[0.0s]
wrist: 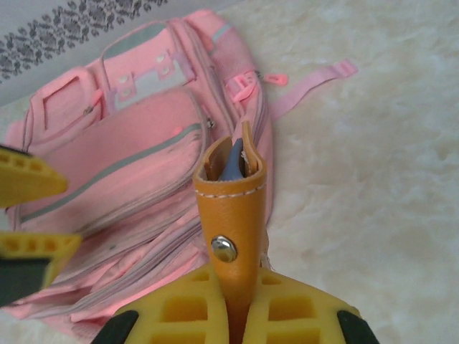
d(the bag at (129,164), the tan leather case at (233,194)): 24.9 cm.
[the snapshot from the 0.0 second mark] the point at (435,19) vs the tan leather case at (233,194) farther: The point at (435,19).
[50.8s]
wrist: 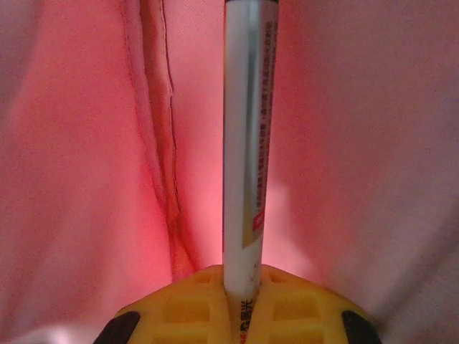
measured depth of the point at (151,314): 6.3 cm.
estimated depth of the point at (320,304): 6.6 cm.
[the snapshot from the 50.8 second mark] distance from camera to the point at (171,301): 6.9 cm.
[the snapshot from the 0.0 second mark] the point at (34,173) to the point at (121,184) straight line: 7.1 cm.
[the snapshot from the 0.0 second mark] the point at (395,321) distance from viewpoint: 20.3 cm.
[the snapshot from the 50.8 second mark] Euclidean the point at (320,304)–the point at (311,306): 0.2 cm.
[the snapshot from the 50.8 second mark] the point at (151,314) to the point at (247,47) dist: 6.0 cm.
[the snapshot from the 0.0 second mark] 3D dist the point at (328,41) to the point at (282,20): 9.2 cm.
